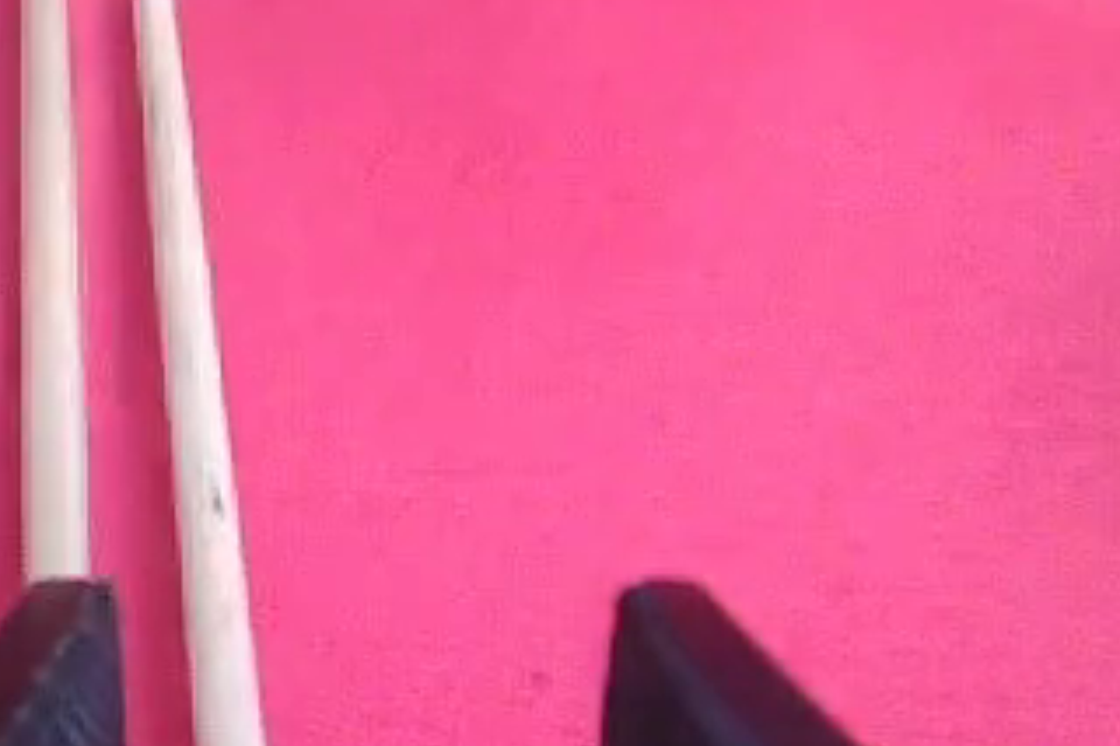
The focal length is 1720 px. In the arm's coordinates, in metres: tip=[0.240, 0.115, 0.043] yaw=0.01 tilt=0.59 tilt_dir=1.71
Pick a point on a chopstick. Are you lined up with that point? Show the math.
Chopstick: pixel (218, 642)
Going straight down, the gripper lands at: (403, 687)
Offset right in the picture ≈ -0.018 m
Offset up in the picture ≈ 0.004 m
Picture right, in the arm's axes = (cos(yaw), sin(yaw)) = (cos(0.01), sin(0.01)) = (1.000, 0.010)
Picture up, in the arm's axes = (-sin(yaw), cos(yaw)) = (-0.010, 1.000)
Move = offset right × picture right + offset up × picture up = -0.018 × (1.000, 0.010) + 0.004 × (-0.010, 1.000) = (-0.018, 0.004) m
Goal = tip + move = (0.240, 0.115) + (-0.018, 0.004) = (0.222, 0.119) m
Distance to move = √((-0.018)² + 0.004²) = 0.018 m
Lined up (within 0.02 m)? 0.018 < 0.02, so yes
